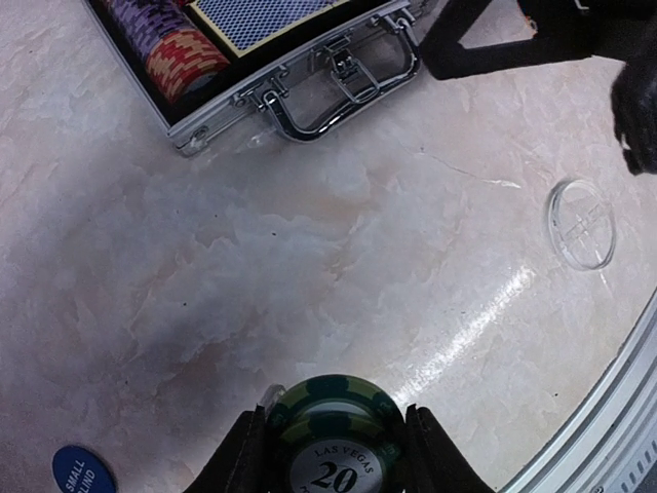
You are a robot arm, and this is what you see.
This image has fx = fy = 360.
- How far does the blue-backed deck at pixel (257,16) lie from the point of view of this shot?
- Approximately 18.4 centimetres
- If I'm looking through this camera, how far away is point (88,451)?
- Approximately 16.5 centimetres
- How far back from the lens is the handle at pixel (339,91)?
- Approximately 20.6 centimetres
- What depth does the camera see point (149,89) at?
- Approximately 16.7 centimetres
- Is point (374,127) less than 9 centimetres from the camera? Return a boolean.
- False
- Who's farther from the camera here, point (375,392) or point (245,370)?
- Point (245,370)
